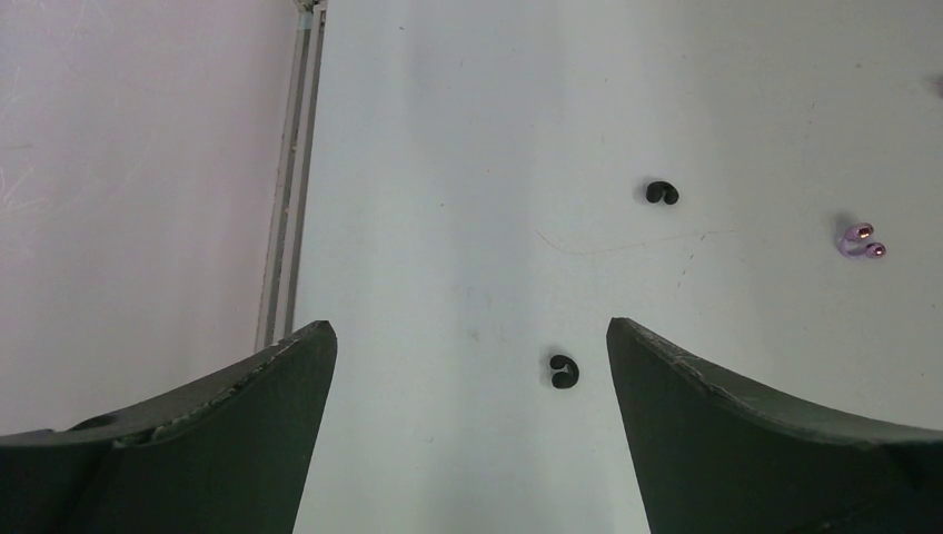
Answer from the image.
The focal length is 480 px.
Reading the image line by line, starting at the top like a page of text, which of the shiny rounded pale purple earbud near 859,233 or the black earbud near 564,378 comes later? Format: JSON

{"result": "the black earbud"}

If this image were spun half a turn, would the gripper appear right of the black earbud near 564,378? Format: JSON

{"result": "yes"}

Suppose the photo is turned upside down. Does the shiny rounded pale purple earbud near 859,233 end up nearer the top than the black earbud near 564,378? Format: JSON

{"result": "no"}

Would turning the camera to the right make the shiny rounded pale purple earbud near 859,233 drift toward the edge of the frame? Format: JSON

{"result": "no"}

